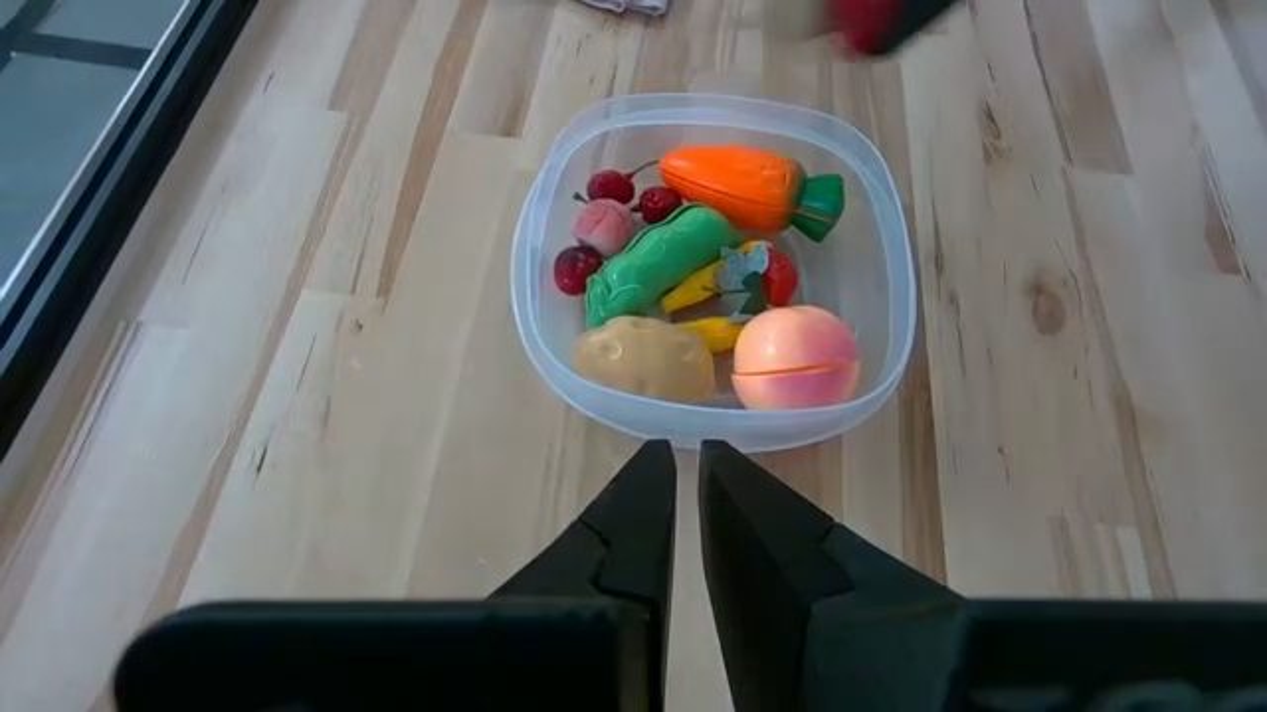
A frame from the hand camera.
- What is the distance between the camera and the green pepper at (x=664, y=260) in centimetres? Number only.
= 29.3
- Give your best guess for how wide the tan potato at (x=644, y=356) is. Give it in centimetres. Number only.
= 3.3
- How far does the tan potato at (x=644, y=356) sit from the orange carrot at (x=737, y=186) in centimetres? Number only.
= 9.9
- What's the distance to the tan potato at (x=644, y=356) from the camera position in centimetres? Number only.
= 27.1
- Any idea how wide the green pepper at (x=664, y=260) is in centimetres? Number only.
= 2.8
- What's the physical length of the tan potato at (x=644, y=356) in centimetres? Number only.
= 6.2
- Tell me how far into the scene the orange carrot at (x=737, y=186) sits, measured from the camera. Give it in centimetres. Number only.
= 30.5
